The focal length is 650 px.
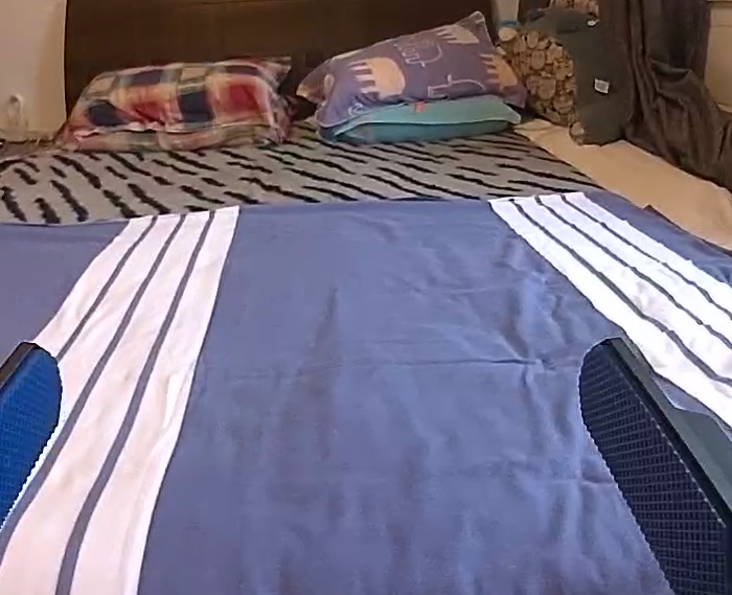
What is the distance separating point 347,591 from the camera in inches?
14.17

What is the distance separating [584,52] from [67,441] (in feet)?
5.340

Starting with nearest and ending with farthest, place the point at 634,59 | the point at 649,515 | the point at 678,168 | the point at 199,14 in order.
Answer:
1. the point at 649,515
2. the point at 678,168
3. the point at 634,59
4. the point at 199,14

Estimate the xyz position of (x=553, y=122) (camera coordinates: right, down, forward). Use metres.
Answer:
(0.557, -0.493, 1.790)

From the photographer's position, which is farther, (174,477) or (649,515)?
(174,477)

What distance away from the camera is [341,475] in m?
0.454

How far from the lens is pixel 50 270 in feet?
2.790

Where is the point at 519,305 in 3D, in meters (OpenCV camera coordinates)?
(0.178, 0.013, 0.741)

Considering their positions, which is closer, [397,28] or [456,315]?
[456,315]

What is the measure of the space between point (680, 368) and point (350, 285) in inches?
15.90

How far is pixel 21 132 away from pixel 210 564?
2.147m

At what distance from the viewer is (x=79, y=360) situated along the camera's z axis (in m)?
0.617

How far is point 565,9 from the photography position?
170.3 centimetres

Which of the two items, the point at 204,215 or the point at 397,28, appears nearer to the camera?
the point at 204,215

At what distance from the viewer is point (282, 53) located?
1961 mm

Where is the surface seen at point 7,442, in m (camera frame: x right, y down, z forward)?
(-0.056, 0.026, 0.091)

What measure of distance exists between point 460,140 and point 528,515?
4.656 ft

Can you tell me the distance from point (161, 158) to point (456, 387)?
126.3 cm

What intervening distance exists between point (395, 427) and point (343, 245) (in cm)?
46.8

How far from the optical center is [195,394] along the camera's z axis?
1.847 ft

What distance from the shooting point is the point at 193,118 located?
66.03 inches

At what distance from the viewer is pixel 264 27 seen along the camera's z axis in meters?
1.936

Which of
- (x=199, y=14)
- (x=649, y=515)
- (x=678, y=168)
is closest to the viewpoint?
(x=649, y=515)
